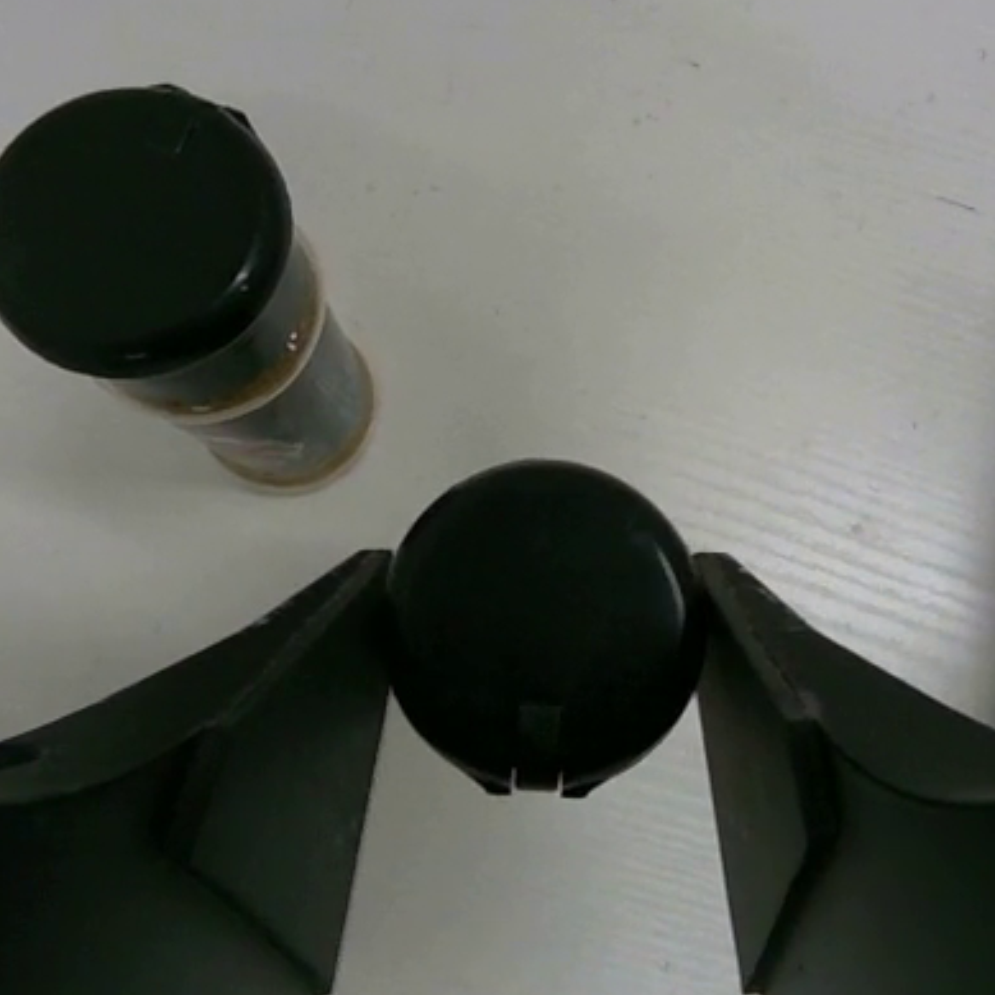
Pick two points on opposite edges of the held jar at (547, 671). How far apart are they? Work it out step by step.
Real size ≈ 4.2 cm
Endpoints: (539, 460), (553, 790)
Size in the image = √((553 - 539)² + (790 - 460)²) = 330 px
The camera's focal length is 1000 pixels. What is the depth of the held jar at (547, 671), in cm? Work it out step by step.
Distance from the camera = focal length × real size / size in the image = 1000 × 4.2 / 330 = 12.7 cm
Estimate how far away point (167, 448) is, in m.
0.228
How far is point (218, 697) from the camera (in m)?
0.089
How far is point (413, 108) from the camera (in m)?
0.248
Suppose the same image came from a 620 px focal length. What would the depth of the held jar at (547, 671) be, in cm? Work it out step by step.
Distance from the camera = focal length × real size / size in the image = 620 × 4.2 / 330 = 7.9 cm
